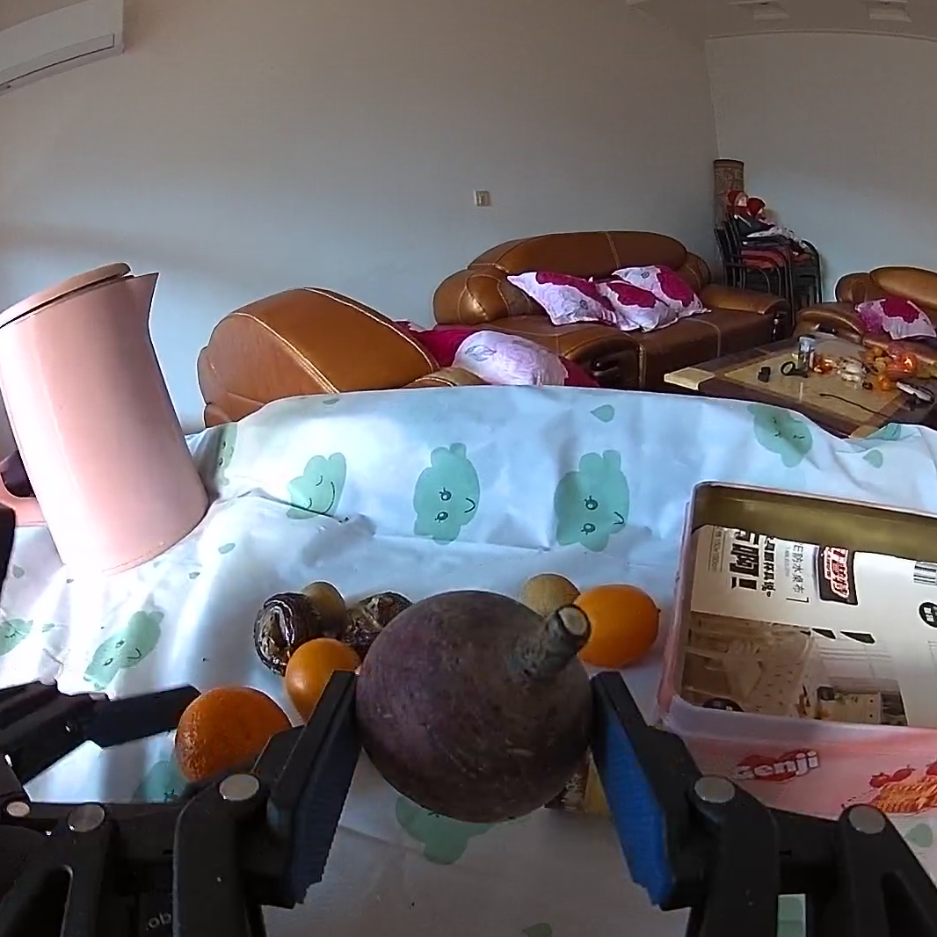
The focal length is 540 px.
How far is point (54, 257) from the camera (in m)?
1.425
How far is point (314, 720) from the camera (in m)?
0.097
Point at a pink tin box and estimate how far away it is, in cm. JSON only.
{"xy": [893, 662], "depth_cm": 19.2}
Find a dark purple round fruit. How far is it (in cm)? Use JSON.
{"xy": [473, 706], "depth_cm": 9.4}
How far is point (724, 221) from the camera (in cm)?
327.1
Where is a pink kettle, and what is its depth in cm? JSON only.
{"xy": [106, 460], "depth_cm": 31.7}
